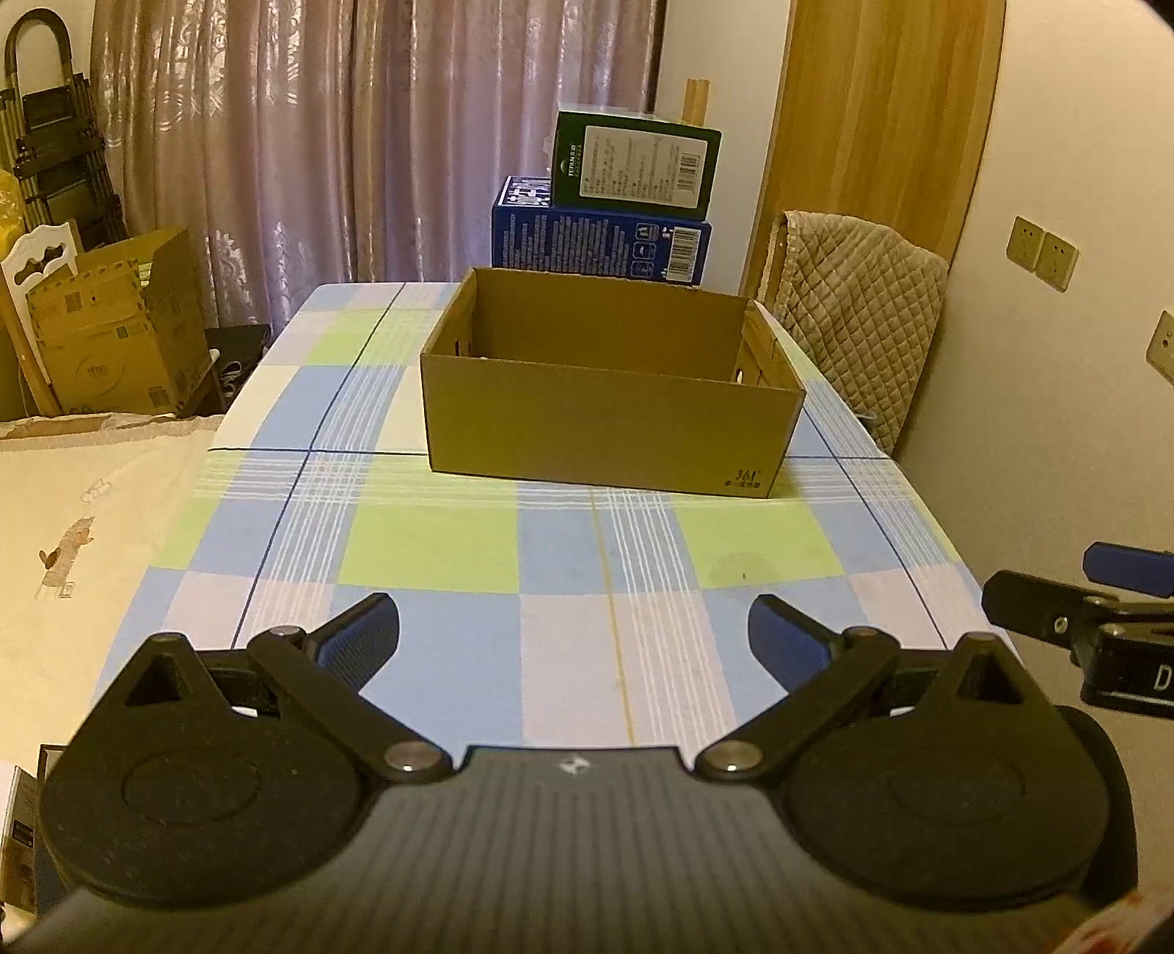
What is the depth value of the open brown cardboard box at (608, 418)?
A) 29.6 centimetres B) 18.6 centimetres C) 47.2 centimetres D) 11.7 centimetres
C) 47.2 centimetres
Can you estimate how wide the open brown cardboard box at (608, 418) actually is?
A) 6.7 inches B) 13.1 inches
B) 13.1 inches
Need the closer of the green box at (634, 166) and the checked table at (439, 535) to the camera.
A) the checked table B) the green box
A) the checked table
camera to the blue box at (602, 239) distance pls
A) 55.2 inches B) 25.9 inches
B) 25.9 inches
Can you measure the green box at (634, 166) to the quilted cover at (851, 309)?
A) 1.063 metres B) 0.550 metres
B) 0.550 metres
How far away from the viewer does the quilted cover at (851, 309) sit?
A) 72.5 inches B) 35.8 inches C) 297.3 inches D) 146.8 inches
B) 35.8 inches
